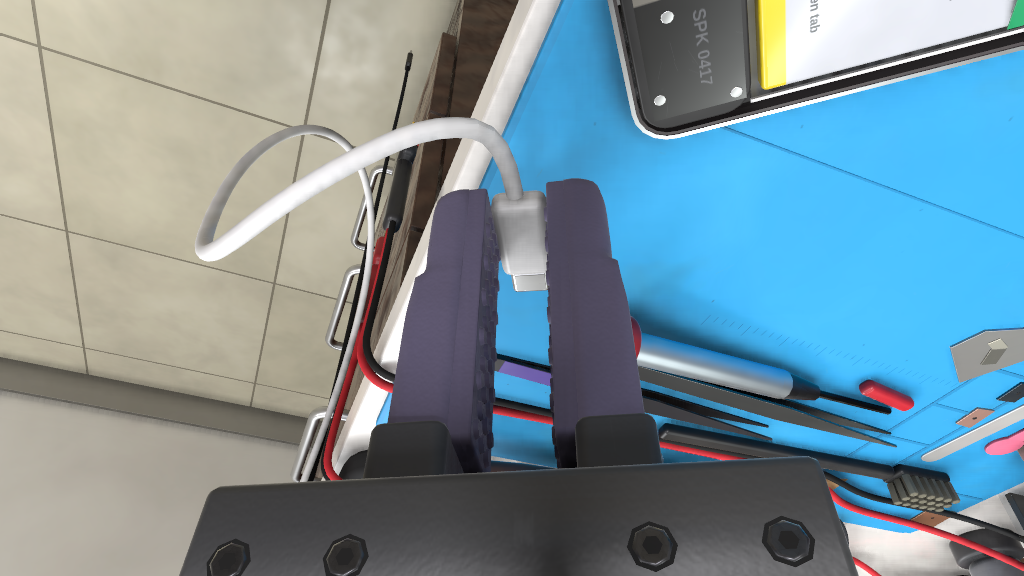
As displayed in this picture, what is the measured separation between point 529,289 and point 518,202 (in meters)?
0.025

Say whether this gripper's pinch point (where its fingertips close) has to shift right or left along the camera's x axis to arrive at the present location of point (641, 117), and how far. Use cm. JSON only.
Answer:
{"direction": "right", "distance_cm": 2.7}

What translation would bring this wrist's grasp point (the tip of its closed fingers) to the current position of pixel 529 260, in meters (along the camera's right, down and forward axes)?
(0.002, 0.009, 0.003)

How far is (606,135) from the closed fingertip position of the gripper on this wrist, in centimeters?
4.0

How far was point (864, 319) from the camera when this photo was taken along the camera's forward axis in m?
0.205

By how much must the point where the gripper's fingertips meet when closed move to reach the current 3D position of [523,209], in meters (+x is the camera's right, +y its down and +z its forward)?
(0.000, 0.000, -0.007)

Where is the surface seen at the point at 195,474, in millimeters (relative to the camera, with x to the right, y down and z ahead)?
(-771, 455, 1555)

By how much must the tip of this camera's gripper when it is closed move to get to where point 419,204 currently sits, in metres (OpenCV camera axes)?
(-0.079, -0.055, 0.404)

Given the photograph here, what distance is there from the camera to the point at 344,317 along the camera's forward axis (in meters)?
1.428

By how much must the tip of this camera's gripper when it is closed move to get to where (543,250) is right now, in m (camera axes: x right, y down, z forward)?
(0.004, 0.007, 0.001)

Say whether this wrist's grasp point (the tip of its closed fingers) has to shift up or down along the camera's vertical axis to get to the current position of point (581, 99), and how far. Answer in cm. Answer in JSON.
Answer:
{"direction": "up", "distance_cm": 2.9}

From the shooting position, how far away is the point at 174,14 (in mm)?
924

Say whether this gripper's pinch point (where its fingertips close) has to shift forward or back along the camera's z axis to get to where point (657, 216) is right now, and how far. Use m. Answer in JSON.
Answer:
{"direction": "forward", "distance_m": 0.044}

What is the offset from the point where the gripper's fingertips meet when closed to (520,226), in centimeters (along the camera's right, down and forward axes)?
(0.0, 0.3, -0.4)

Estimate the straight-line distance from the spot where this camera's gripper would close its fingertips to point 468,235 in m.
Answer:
0.018

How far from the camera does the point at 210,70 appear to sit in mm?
989

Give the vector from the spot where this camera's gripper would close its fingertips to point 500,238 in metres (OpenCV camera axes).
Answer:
(-0.004, 0.005, -0.001)

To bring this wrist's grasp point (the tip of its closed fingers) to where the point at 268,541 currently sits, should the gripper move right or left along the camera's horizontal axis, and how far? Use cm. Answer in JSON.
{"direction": "left", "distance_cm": 2.8}
